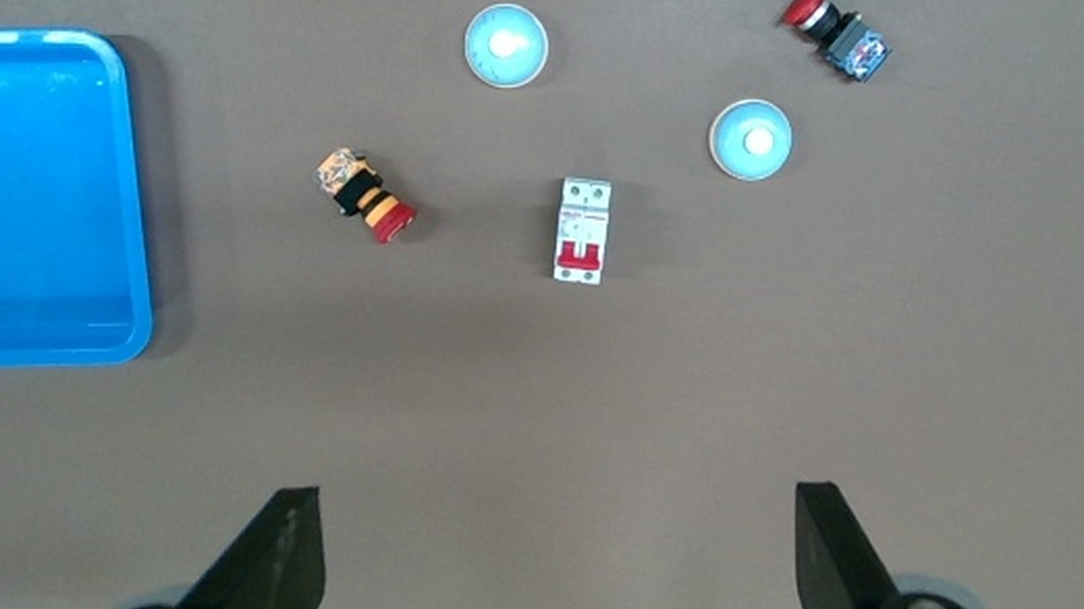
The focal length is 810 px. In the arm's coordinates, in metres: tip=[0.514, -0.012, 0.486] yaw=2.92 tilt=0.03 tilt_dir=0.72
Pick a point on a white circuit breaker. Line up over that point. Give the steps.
White circuit breaker: pixel (586, 198)
Where the gripper would land: (601, 202)
Error right in the image ~ -0.012 m
Error up in the image ~ 0.003 m
Image right, in the arm's axes = (cos(yaw), sin(yaw)) = (cos(2.92), sin(2.92)) = (-0.976, 0.220)
Image up, in the arm's axes = (-sin(yaw), cos(yaw)) = (-0.220, -0.976)
Move = error right * image right + error up * image up = -0.012 * (-0.976, 0.220) + 0.003 * (-0.220, -0.976) = (0.011, -0.006) m
Target = tip + move = (0.514, -0.012) + (0.011, -0.006) = (0.525, -0.018) m
Distance to move = sqrt(0.011**2 + (-0.006)**2) = 0.013 m
Lined up already (within 0.02 m)? 0.013 < 0.02, so yes
